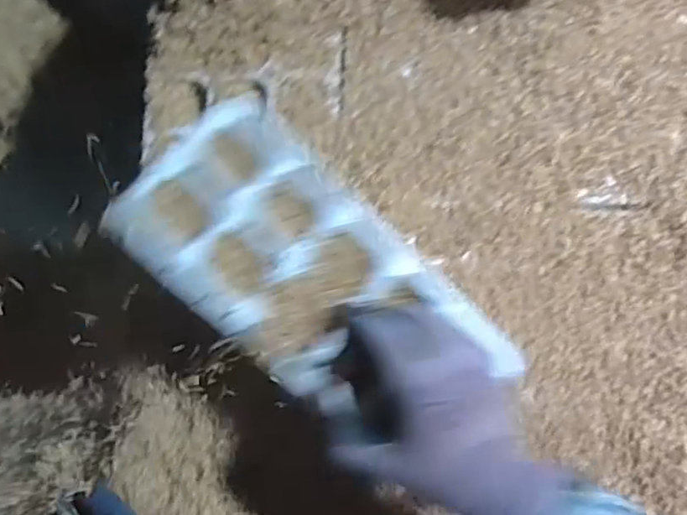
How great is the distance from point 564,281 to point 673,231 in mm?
106

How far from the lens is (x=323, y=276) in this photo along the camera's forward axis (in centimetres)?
45.5

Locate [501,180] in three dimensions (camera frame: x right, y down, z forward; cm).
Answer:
(14.0, -6.8, 57.8)

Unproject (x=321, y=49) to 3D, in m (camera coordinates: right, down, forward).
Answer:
(-0.020, -0.191, 0.585)

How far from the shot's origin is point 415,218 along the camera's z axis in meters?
0.573

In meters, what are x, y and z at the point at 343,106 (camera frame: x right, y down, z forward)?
(0.000, -0.139, 0.588)

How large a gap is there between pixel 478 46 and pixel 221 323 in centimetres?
35.2

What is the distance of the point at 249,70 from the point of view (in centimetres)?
58.7

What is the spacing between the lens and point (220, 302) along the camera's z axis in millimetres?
436

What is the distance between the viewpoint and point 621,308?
56.7 centimetres

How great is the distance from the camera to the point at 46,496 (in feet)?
1.636

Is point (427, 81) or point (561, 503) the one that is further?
point (427, 81)

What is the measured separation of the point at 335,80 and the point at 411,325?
0.906 feet

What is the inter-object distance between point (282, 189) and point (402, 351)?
0.477 feet

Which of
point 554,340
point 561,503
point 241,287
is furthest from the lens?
point 554,340

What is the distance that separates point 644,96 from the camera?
1.947 ft

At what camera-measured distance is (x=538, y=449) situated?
550 mm

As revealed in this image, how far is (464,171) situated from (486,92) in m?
0.078

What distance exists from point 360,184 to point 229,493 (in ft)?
0.946

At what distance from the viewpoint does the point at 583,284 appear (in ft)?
1.856

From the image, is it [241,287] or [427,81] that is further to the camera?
[427,81]

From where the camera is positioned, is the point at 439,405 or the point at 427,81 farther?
the point at 427,81

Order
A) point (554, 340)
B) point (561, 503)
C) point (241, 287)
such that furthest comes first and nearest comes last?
point (554, 340), point (241, 287), point (561, 503)
